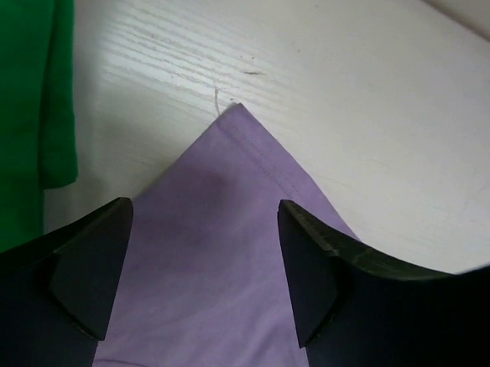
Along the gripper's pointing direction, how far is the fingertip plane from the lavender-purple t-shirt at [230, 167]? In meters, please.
0.047
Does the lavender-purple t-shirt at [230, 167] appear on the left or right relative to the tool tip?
right
